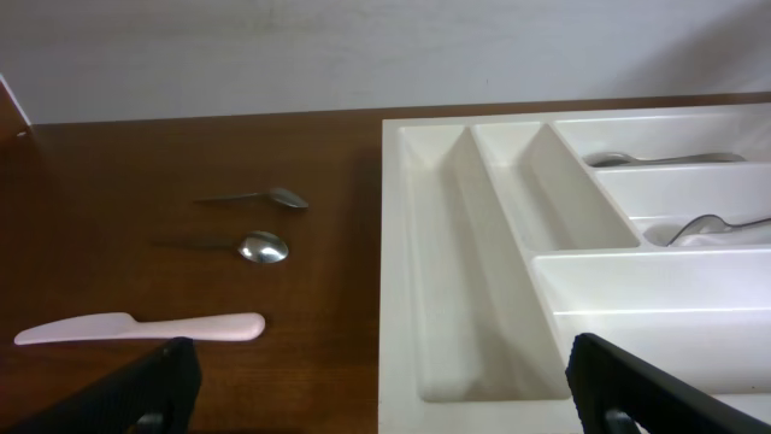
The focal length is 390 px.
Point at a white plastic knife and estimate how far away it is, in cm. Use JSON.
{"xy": [103, 326], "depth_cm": 27.9}
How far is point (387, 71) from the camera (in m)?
0.546
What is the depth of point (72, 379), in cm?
25.1
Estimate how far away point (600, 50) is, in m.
0.528
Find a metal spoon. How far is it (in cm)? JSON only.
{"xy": [263, 248], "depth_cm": 32.7}
